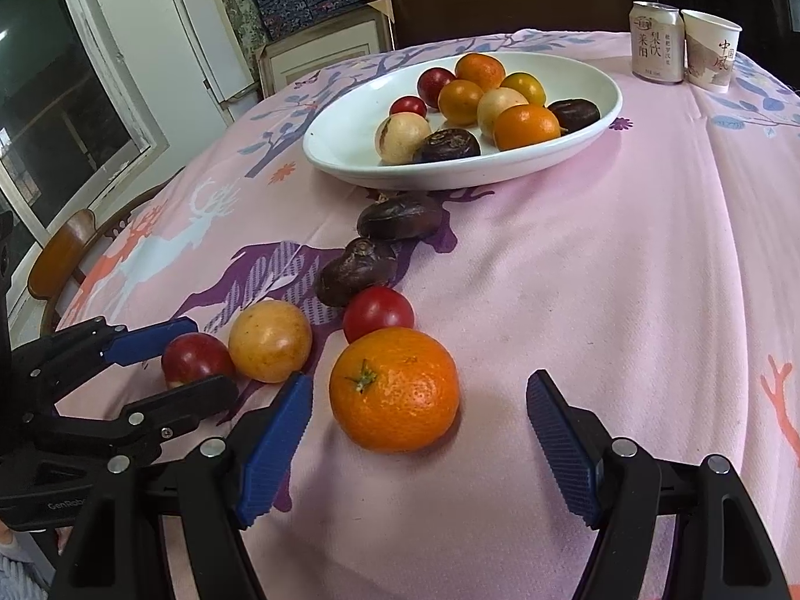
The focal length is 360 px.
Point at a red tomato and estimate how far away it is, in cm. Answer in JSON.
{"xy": [378, 307], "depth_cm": 14.3}
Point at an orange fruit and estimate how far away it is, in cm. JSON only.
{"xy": [394, 394], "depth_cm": 10.3}
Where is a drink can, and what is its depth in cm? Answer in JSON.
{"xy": [656, 27], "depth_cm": 23.5}
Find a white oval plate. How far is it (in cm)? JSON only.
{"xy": [339, 137], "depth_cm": 29.0}
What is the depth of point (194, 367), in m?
0.139
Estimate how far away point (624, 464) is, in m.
0.064
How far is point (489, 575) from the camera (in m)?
0.085
